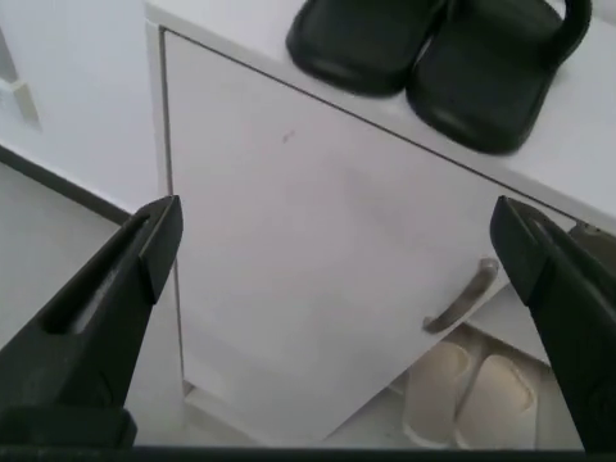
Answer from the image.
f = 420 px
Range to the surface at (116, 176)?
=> 977 mm
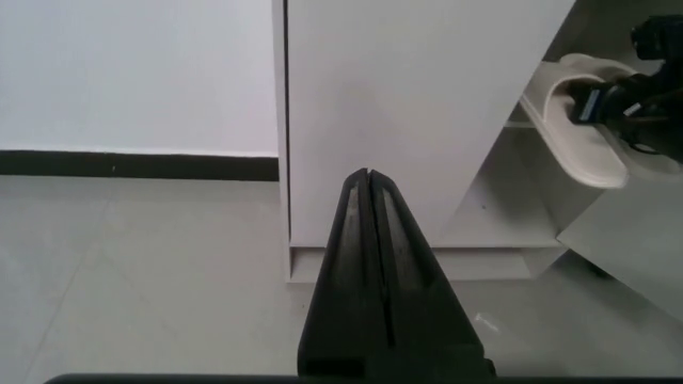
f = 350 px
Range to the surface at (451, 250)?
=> 776 mm
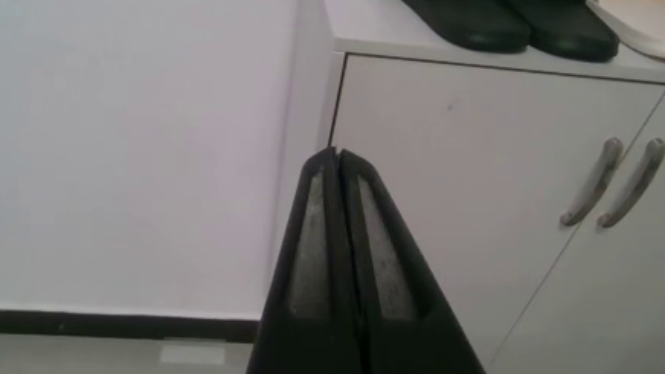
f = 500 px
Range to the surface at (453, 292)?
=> 578 mm
